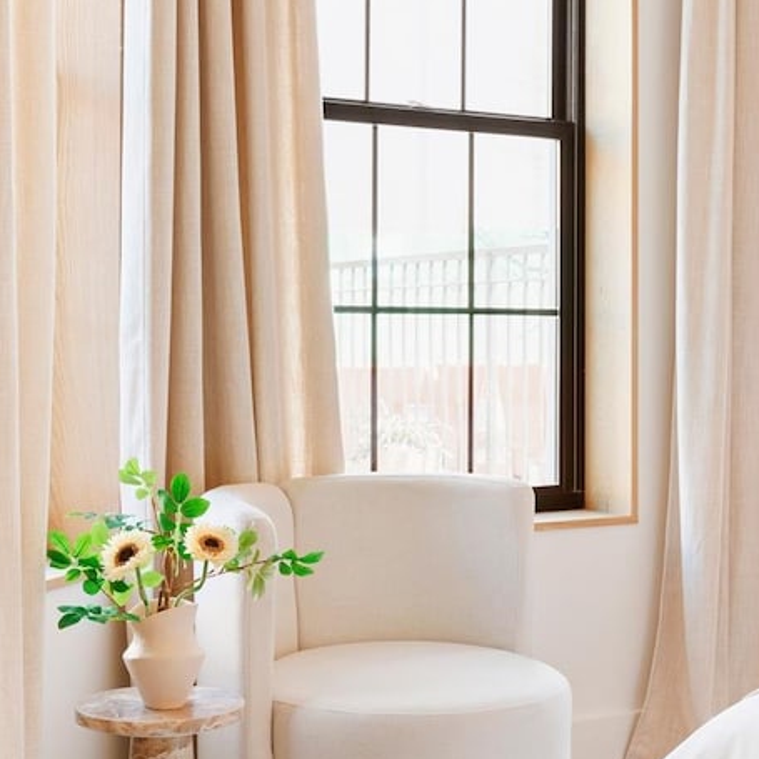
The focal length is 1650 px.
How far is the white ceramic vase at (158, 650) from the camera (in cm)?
287.7
